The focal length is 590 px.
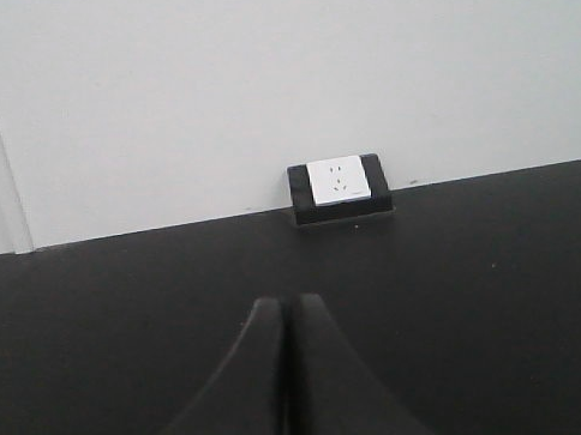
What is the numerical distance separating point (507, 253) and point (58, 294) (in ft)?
1.842

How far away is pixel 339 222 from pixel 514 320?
1.101 ft

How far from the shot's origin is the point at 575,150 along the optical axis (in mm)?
954

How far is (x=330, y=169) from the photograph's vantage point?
0.898 metres

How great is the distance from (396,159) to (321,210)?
0.168 meters

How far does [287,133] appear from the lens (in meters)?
0.907

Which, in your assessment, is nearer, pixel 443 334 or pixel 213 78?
pixel 443 334

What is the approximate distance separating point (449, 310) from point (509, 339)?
7.1 centimetres

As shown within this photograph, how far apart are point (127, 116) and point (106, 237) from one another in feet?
0.654

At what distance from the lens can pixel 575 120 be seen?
93.4 centimetres

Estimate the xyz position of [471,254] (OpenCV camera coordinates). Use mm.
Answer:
(216, 44, 706)

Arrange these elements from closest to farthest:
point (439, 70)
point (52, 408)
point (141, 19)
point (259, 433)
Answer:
1. point (259, 433)
2. point (52, 408)
3. point (141, 19)
4. point (439, 70)

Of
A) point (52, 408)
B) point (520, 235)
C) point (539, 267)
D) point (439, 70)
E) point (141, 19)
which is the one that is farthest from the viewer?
point (439, 70)

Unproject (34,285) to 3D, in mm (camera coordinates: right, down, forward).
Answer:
(-345, 92, 799)

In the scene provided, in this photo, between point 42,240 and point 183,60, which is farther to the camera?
point 42,240

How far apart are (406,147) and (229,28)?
0.331m

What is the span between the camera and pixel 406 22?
85.7 cm

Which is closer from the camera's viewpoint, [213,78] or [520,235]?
[520,235]

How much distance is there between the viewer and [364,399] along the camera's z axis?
8.0 centimetres

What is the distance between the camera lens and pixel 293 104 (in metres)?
0.892

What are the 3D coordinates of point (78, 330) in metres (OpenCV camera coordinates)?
(-0.239, 0.127, 0.671)

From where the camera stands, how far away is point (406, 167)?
37.12 inches

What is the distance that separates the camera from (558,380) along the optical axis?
0.481 meters
